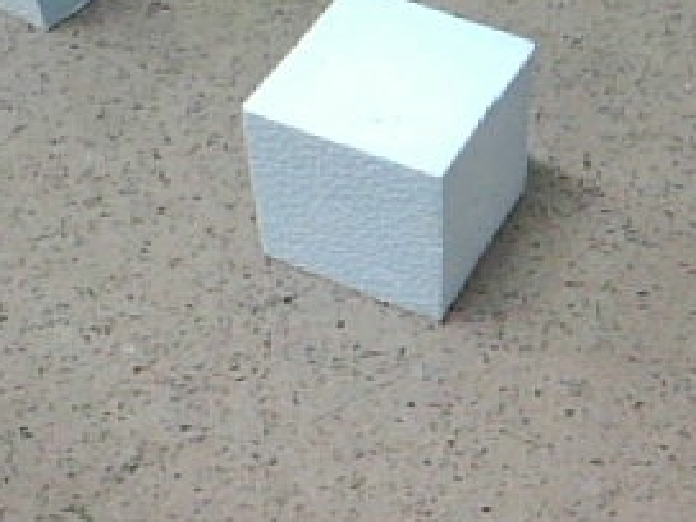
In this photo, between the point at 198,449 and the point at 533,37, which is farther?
the point at 533,37

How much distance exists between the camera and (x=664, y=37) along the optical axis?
1.435ft

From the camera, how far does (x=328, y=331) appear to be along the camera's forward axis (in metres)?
0.357

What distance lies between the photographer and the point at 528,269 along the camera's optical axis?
369 mm

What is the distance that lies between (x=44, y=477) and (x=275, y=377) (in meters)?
0.065

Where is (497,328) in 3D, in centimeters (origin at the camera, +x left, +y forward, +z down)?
(-4.3, 35.5, 1.9)

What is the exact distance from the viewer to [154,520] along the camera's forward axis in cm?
32.0

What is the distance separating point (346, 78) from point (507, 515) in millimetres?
123

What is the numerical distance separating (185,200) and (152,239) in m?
0.018

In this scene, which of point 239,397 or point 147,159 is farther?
point 147,159

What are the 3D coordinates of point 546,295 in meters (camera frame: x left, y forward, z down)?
(-0.058, 0.363, 0.010)

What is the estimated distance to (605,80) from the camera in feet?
1.388

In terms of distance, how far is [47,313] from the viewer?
0.366 metres

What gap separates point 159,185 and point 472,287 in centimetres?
10.5

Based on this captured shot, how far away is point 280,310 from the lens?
36.3cm

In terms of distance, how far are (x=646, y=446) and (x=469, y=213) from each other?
78mm

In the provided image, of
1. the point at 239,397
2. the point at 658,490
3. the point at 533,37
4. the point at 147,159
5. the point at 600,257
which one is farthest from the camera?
the point at 533,37

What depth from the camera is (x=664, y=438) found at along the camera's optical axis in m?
0.328

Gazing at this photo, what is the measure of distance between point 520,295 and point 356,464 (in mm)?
73

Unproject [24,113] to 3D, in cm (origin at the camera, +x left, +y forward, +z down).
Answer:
(10.5, 42.3, -4.8)

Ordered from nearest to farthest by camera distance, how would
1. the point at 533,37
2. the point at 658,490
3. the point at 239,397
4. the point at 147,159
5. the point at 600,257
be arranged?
1. the point at 658,490
2. the point at 239,397
3. the point at 600,257
4. the point at 147,159
5. the point at 533,37

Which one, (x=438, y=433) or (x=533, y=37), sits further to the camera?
(x=533, y=37)

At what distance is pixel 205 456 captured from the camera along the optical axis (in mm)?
331
